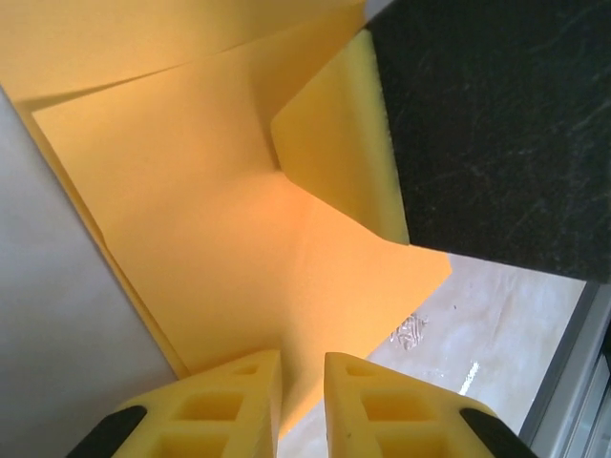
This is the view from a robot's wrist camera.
Input: What is the distance between the camera and the sheet seen at (221, 239), in metres? A rough figure will do. Leave out the unit.
Output: 0.09
Input: How distant is the point at (28, 280) from the sheet seen at (221, 239), in metres? A rough figure will do. Leave out the unit.
Output: 0.04
Input: Work out how far the point at (264, 81) is from the camera's viewpoint. (Unit: metres) A rough figure will do. Leave out the unit.
Output: 0.09
Input: Can you tell how far the point at (28, 280) is from the camera, in metres? A rough figure will do. Leave out the unit.
Output: 0.07
Input: The point at (235, 368) or the point at (495, 268): which one is farther away from the camera?
Output: point at (495, 268)
Input: What's the z-distance of the point at (184, 40) from the camera, in metres? A rough figure will do. Leave out the unit.
Output: 0.08
Input: What's the depth to the point at (206, 95), in metres? A rough figure will do. Leave out the unit.
Output: 0.08
